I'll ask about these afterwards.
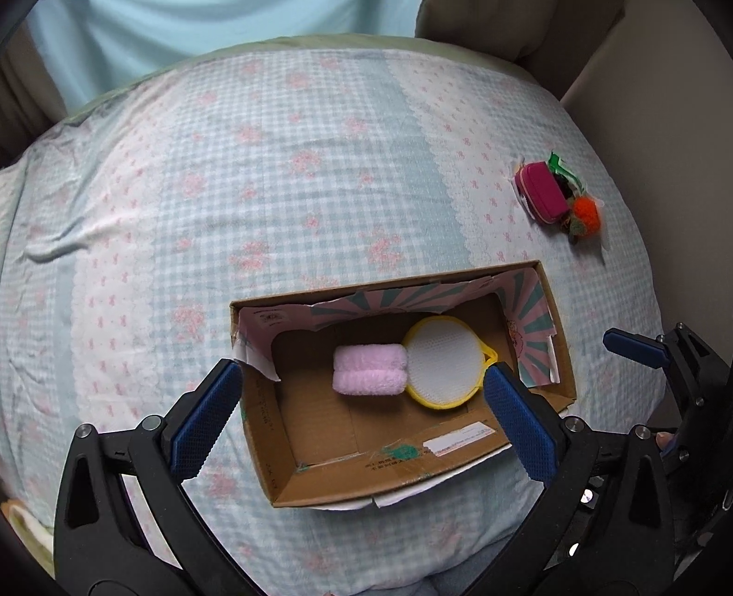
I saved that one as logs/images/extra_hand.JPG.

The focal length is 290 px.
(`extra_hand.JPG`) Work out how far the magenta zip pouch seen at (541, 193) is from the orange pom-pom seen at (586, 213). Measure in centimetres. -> A string stretched from the magenta zip pouch seen at (541, 193) to the orange pom-pom seen at (586, 213) would measure 9.8cm.
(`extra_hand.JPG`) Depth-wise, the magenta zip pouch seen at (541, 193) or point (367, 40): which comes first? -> Looking at the magenta zip pouch seen at (541, 193) and point (367, 40), what sits nearer the lens is the magenta zip pouch seen at (541, 193).
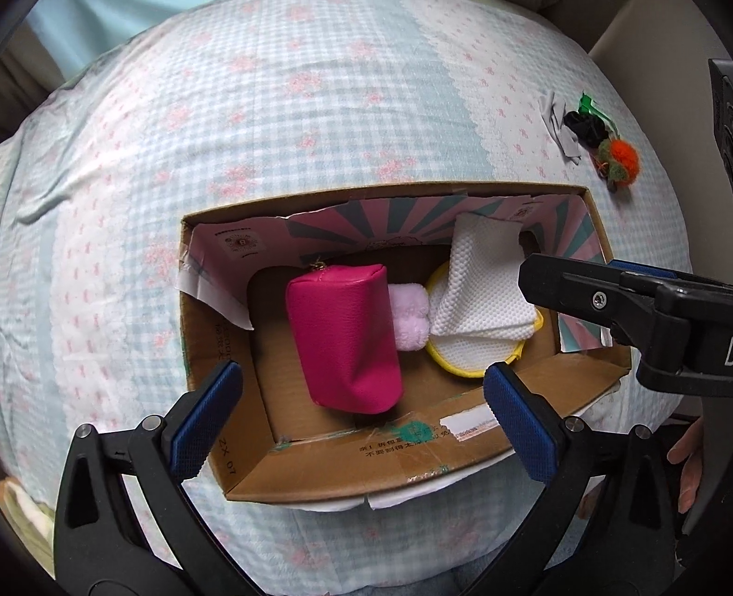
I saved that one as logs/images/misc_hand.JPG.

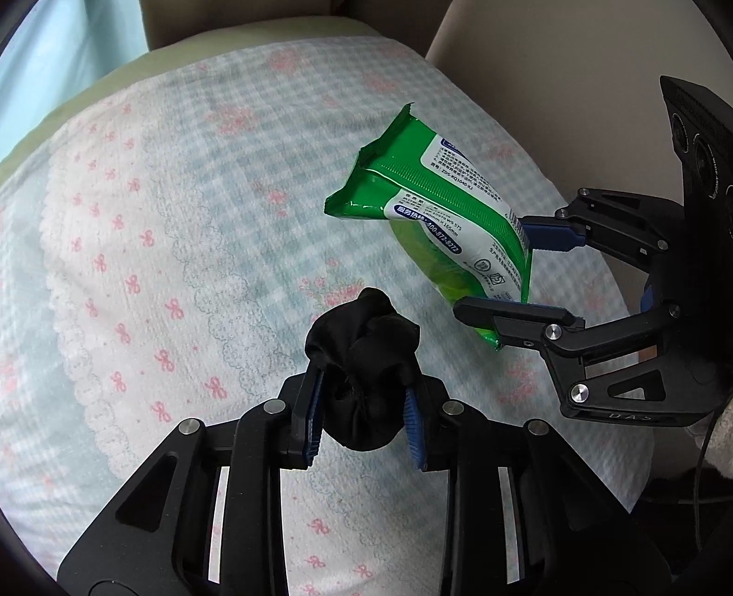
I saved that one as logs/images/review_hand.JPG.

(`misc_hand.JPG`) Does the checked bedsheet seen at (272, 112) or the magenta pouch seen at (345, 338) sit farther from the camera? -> Of the pair the checked bedsheet seen at (272, 112) and the magenta pouch seen at (345, 338), the one farther out is the checked bedsheet.
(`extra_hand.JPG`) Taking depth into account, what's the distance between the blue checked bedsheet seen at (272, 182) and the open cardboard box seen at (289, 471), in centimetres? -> Measured point to point, the blue checked bedsheet seen at (272, 182) and the open cardboard box seen at (289, 471) are 34.9cm apart.
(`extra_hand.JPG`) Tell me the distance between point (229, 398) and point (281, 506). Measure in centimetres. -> The distance of point (229, 398) from point (281, 506) is about 14.1cm.
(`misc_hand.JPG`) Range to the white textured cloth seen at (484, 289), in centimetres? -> The distance between the lens and the white textured cloth seen at (484, 289) is 23.1cm.
